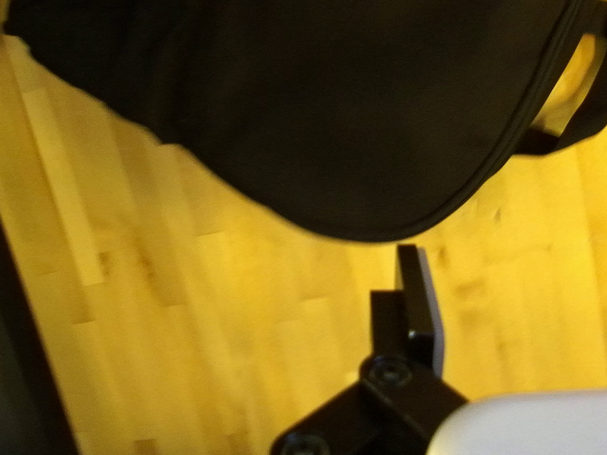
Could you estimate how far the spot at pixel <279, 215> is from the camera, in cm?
39.0

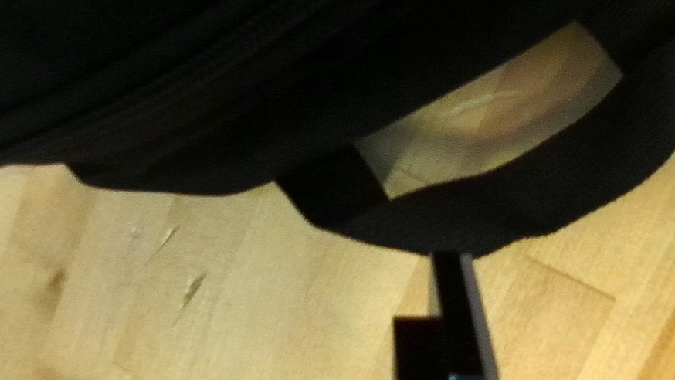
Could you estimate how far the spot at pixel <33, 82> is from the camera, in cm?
16.4

